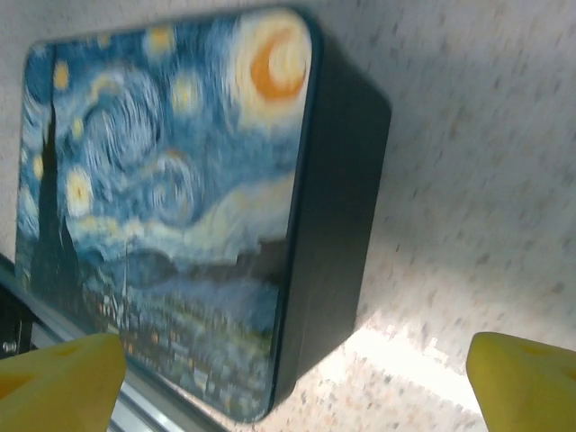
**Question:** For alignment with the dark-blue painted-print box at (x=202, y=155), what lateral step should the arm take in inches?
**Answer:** Left: 1.2 inches

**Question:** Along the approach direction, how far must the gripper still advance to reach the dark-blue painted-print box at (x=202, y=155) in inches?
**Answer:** 1.8 inches

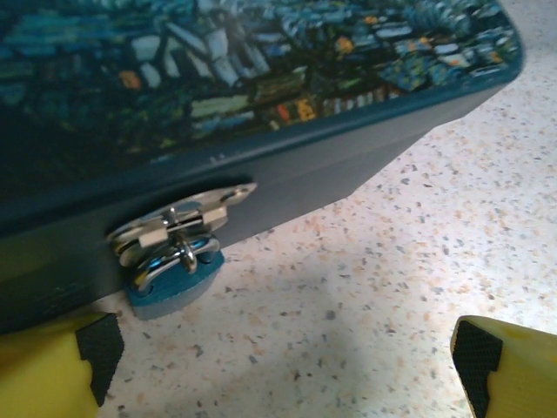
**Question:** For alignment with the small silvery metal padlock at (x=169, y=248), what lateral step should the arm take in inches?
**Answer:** Left: 1.0 inches

